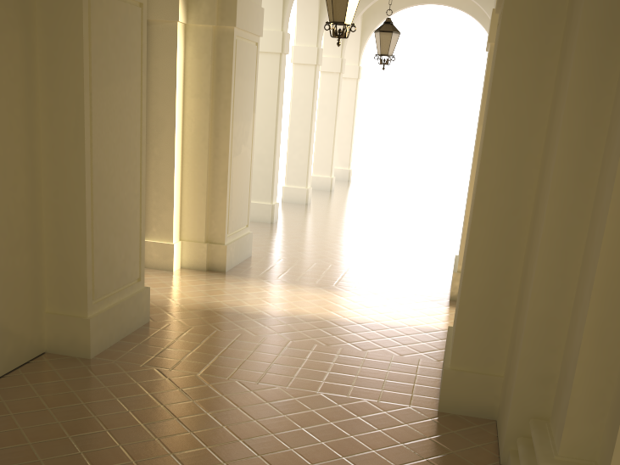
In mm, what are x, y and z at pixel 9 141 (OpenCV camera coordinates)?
(-2641, -787, 6715)

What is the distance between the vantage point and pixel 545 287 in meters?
5.48

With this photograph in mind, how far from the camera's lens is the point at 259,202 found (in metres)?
17.0

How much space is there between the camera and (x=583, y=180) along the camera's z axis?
5.34 metres

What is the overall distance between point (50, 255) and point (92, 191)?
30.2 inches

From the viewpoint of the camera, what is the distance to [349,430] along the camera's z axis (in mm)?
6180

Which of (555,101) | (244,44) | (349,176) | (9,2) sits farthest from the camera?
(349,176)

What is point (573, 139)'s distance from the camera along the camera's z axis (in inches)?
209

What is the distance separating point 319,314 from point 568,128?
5.07 metres

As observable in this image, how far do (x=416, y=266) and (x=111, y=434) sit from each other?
27.7ft

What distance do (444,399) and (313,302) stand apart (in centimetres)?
385

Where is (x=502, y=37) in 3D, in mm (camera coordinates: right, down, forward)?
(1534, -1525, 6270)

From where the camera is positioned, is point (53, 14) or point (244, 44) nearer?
point (53, 14)

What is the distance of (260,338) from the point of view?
8.51 meters

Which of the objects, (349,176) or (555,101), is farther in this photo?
(349,176)

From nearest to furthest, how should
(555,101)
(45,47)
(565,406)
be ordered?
(565,406)
(555,101)
(45,47)

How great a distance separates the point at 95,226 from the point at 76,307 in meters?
0.83

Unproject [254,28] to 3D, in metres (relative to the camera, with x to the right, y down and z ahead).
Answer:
(-0.87, -3.09, 12.10)

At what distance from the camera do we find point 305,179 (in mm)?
20593

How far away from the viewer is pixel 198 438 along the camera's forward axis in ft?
19.0

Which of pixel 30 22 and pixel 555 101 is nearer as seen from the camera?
pixel 555 101

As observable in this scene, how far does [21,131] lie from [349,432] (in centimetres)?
398

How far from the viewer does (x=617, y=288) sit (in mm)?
4655
